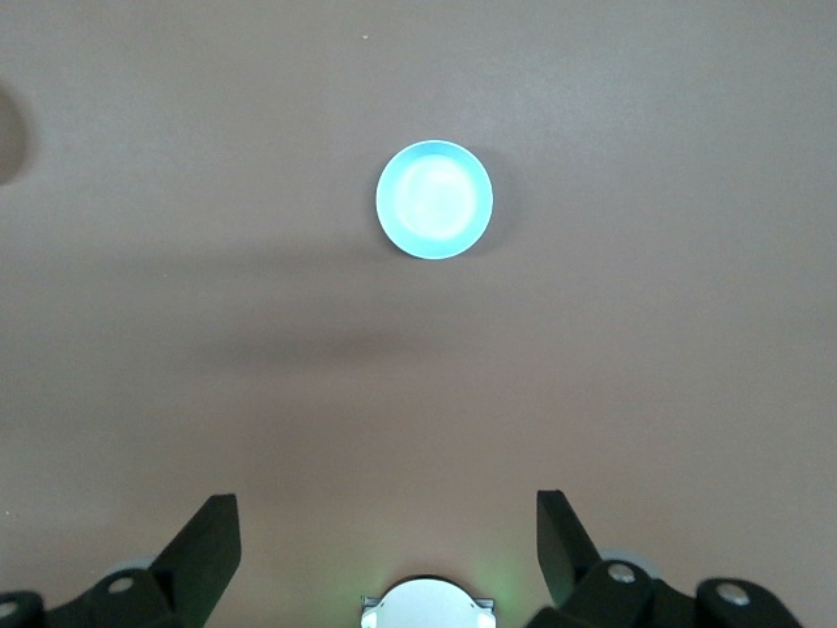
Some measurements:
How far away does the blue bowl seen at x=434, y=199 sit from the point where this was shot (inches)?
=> Roughly 21.6 in
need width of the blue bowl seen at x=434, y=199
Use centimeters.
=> Roughly 12.2 cm
